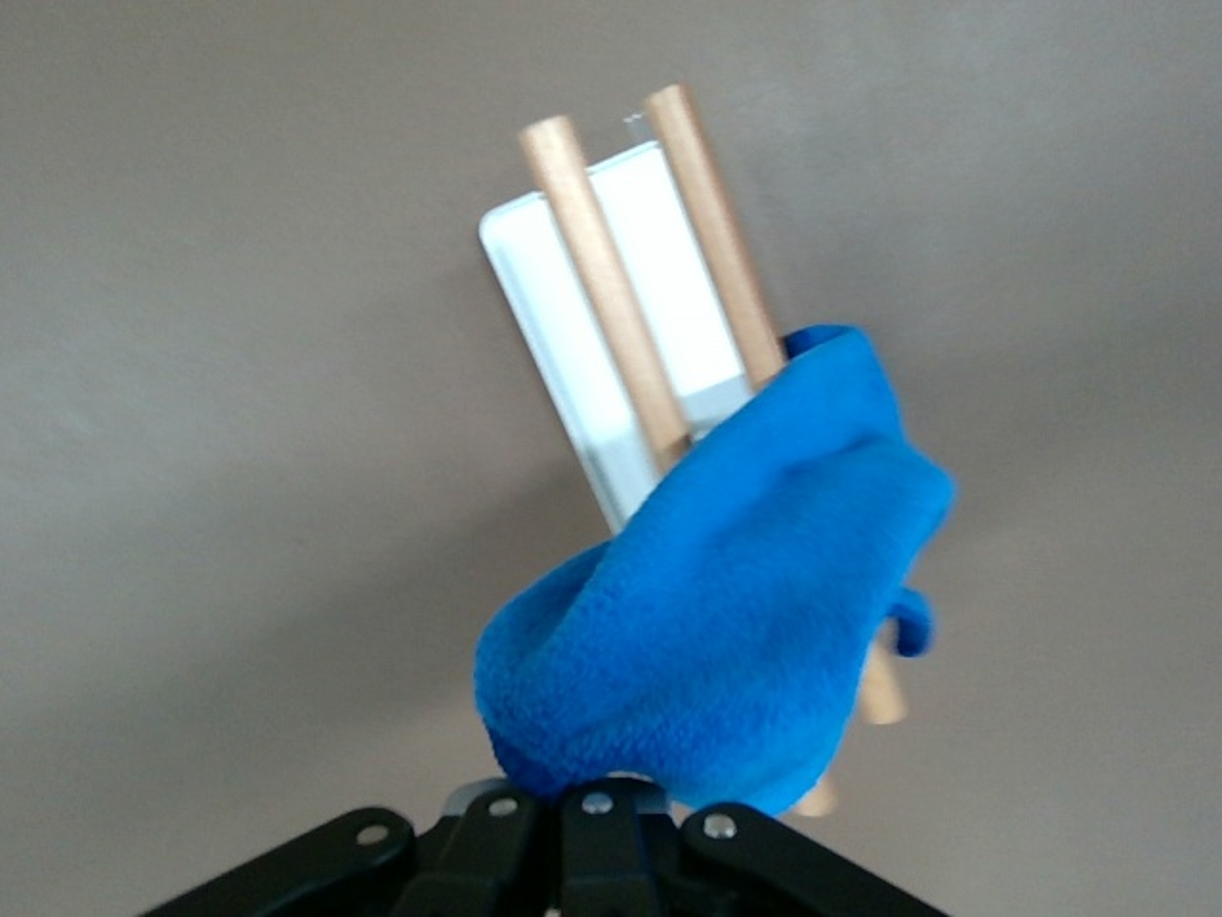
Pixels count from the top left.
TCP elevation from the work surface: 20 cm
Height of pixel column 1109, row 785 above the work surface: 0 cm
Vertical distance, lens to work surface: 35 cm
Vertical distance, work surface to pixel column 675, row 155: 11 cm
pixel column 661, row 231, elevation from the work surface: 7 cm
